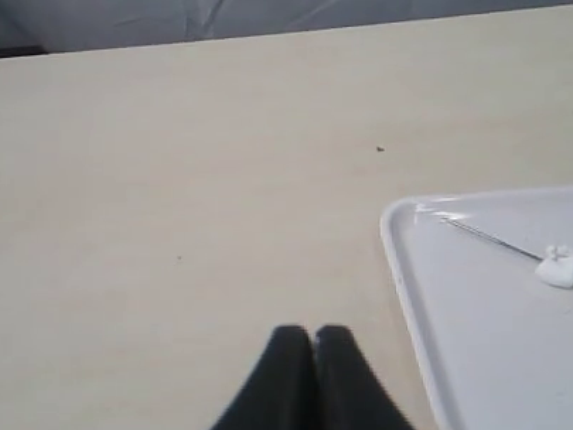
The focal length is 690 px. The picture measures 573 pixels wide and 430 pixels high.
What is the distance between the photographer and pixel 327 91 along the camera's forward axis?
23.49 inches

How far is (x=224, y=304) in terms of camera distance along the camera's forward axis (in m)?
0.435

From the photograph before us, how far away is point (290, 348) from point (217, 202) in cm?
39.5

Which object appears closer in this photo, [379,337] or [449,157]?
[379,337]

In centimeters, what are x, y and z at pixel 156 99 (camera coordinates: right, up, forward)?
(-10.9, 9.7, 58.3)

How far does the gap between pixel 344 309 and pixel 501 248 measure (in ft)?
0.390

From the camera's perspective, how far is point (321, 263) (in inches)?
18.07

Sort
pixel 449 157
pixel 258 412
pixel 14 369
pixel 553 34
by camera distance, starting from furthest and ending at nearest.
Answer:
1. pixel 553 34
2. pixel 449 157
3. pixel 14 369
4. pixel 258 412

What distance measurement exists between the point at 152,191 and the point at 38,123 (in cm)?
12.3

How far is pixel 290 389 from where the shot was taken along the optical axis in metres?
0.093

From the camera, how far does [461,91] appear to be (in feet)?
1.977

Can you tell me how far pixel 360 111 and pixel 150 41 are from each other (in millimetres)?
339

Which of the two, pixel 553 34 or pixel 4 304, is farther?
pixel 553 34

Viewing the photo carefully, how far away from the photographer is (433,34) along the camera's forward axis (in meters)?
0.669

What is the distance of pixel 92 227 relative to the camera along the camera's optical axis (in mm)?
478

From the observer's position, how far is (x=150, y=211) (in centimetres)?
49.0

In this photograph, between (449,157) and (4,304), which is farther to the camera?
(449,157)

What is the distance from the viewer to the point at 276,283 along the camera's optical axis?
17.60 inches

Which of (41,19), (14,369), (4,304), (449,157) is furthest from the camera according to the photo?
(41,19)

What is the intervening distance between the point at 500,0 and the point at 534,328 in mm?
566

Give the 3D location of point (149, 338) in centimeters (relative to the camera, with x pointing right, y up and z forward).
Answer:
(-8.1, -7.3, 41.7)

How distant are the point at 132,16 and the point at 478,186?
46.2cm

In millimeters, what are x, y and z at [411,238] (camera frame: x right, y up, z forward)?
(85, -16, 472)
